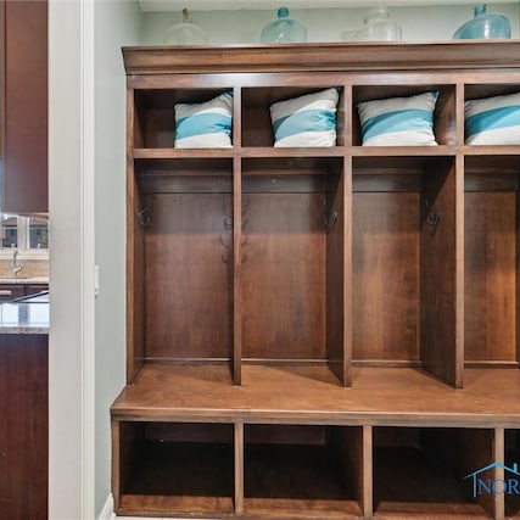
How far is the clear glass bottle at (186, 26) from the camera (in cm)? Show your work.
Opposite edges: (163, 37), (208, 37)
Real size: about 21.5 cm
Apparent size = 208 - 163 = 45 px
Focal length: about 420 px
Depth = focal length * real size / apparent size = 420 * 21.5 / 45 = 200.7 cm
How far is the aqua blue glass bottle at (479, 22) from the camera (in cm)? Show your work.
Opposite edges: (453, 33), (511, 32)
Real size: about 26.0 cm
Apparent size = sqrt((511 - 453)^2 + (33 - 32)^2) = 58 px
Depth = focal length * real size / apparent size = 420 * 26.0 / 58 = 188.3 cm
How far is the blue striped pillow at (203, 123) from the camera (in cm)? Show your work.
Opposite edges: (174, 120), (232, 120)
Real size: about 26.0 cm
Apparent size = 232 - 174 = 58 px
Depth = focal length * real size / apparent size = 420 * 26.0 / 58 = 188.3 cm
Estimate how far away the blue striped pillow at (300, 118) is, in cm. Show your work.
Opposite edges: (270, 116), (337, 116)
Real size: about 29.7 cm
Apparent size = 337 - 270 = 67 px
Depth = focal length * real size / apparent size = 420 * 29.7 / 67 = 186.2 cm
